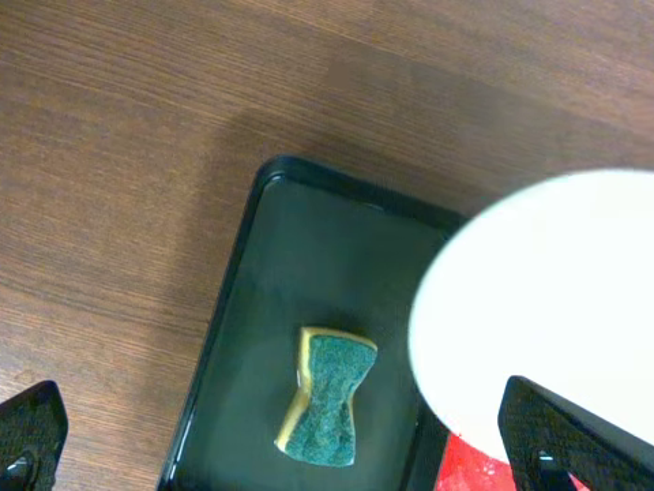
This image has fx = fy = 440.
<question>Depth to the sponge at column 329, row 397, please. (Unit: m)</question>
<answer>Approximately 0.316 metres.</answer>
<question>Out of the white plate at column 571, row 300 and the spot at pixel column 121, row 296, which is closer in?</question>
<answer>The white plate at column 571, row 300.</answer>
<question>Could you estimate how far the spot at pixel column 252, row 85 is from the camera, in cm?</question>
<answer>Approximately 35.2 centimetres.</answer>
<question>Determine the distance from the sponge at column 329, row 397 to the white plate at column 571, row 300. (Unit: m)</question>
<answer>Approximately 0.166 metres.</answer>
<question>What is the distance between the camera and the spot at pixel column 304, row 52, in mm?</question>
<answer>Approximately 363 millimetres.</answer>
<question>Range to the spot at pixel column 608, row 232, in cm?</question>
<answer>Approximately 24.0 centimetres.</answer>
